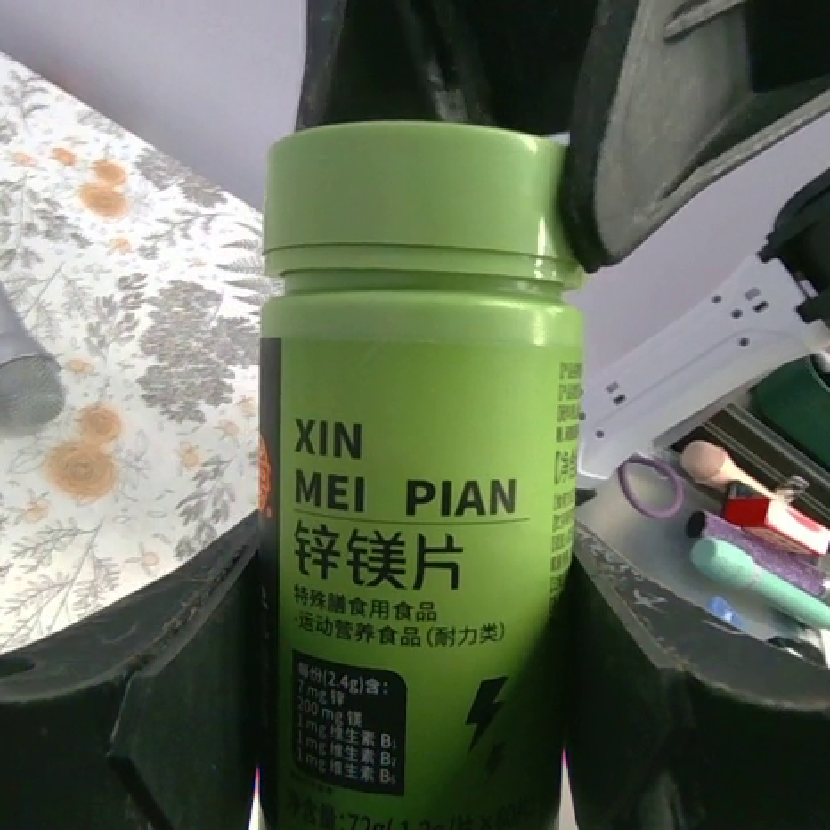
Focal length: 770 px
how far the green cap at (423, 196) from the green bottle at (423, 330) 1.6cm.
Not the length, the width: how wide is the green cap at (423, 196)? 1.8cm.
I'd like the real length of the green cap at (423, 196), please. 3.9cm.
